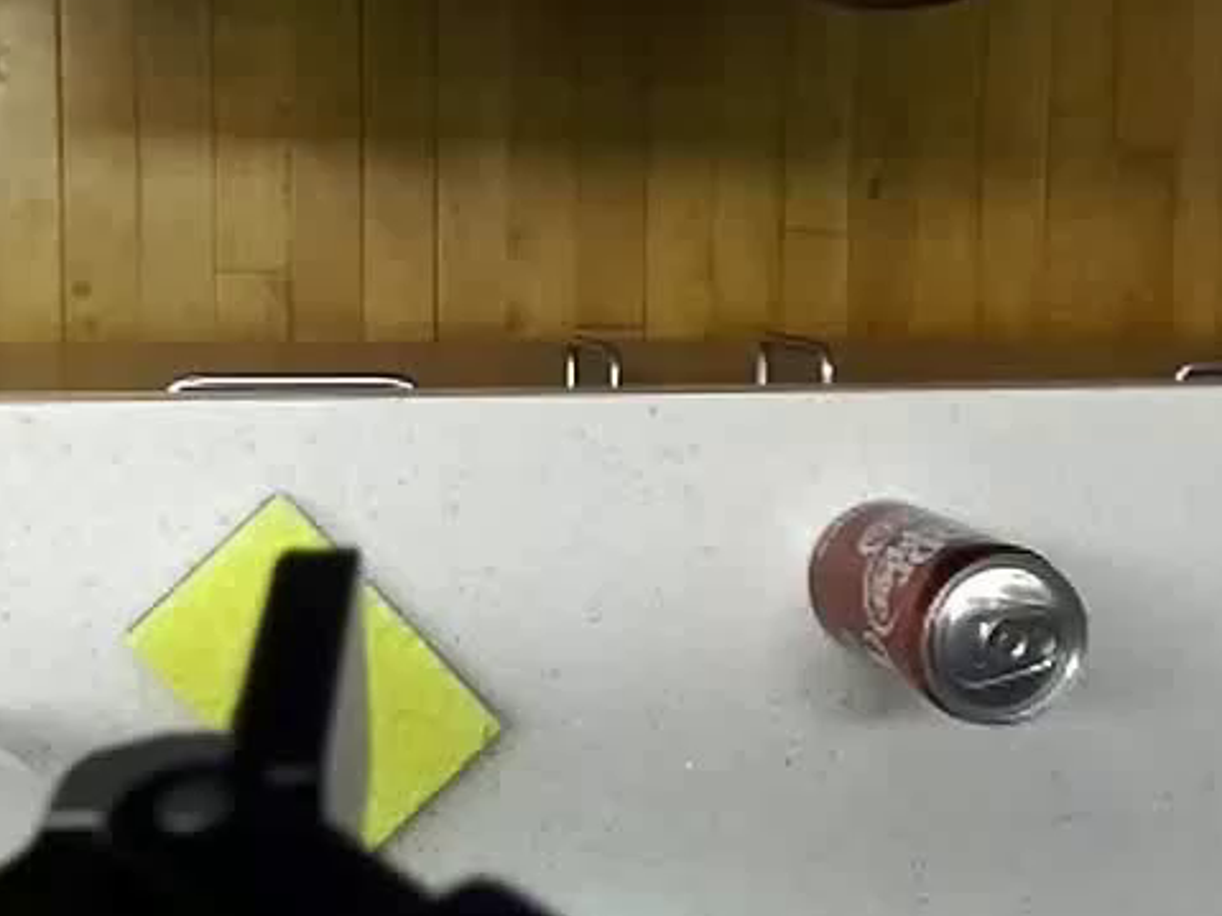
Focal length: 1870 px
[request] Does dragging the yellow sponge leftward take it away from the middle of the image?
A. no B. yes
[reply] B
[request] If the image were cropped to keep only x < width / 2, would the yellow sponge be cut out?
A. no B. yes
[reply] A
